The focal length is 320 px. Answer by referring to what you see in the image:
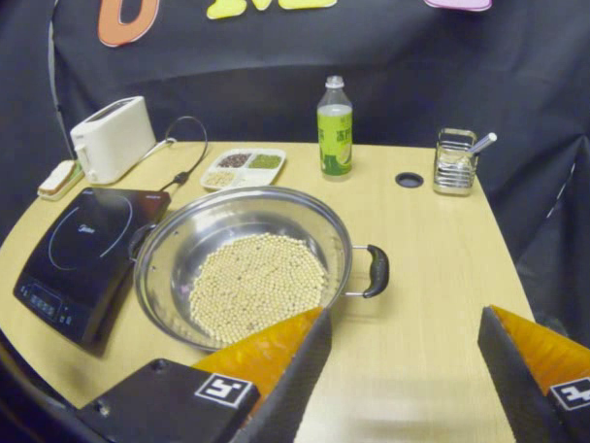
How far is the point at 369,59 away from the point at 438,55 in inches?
7.03

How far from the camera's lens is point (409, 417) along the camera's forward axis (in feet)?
0.771

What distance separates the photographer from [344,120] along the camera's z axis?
53.2cm

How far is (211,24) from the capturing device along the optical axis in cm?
74.2

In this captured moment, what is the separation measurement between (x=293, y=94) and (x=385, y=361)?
0.769 metres

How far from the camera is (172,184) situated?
64.0 cm

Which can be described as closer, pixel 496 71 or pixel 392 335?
pixel 392 335

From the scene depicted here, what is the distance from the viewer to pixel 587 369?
59 millimetres

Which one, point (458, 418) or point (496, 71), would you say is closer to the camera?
point (458, 418)

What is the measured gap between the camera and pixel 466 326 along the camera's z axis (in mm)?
311

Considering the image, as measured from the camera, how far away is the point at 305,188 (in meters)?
0.597

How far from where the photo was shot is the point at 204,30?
753 millimetres

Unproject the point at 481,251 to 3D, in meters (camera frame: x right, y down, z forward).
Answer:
(0.270, 0.051, 0.407)

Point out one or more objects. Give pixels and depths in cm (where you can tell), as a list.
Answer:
- induction cooktop (82, 254)
- wooden table (423, 381): 26.6 cm

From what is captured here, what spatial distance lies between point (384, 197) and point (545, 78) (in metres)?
0.626

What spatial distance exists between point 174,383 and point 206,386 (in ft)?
0.036

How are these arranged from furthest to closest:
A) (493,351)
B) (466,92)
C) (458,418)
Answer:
(466,92), (458,418), (493,351)

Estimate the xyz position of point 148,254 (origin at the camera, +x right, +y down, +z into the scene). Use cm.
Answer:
(-20.2, 4.8, 39.7)
